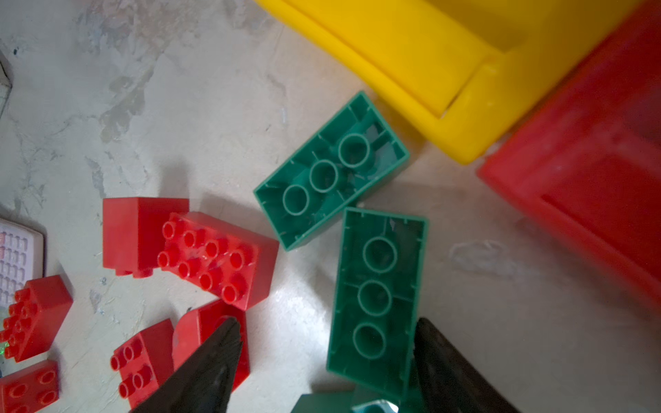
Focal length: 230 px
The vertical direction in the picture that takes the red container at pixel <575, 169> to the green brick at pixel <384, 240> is down.
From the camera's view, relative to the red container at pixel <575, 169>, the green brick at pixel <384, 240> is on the left.
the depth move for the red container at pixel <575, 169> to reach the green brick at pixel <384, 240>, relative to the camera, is farther
